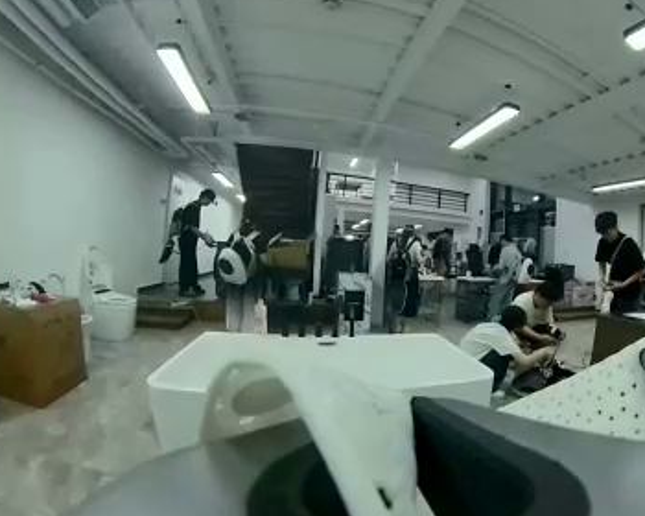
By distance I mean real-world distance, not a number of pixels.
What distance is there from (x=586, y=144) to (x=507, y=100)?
173.9cm

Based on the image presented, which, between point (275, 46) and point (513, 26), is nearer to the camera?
point (513, 26)

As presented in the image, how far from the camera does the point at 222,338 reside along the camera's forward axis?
1.608m

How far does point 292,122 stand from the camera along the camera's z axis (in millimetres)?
3936

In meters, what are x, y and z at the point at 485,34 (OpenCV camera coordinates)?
(1.144, -1.831, 1.592)

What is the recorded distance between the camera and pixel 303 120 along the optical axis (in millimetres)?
3845

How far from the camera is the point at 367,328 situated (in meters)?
3.784

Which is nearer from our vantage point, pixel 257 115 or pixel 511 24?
pixel 511 24

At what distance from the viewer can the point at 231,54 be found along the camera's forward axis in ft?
8.080

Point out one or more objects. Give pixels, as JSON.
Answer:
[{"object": "bathtub", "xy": [426, 367]}, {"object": "mat", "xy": [352, 470]}]

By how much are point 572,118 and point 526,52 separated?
133.2 centimetres

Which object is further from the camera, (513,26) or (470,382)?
(513,26)

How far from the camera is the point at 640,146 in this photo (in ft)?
6.793

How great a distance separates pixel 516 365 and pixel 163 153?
5.637 meters

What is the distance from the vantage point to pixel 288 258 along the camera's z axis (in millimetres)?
4099

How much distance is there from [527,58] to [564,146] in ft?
7.195

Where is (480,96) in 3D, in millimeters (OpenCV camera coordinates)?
(1609, -1829, 2459)

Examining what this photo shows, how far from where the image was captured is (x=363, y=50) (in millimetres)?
2199
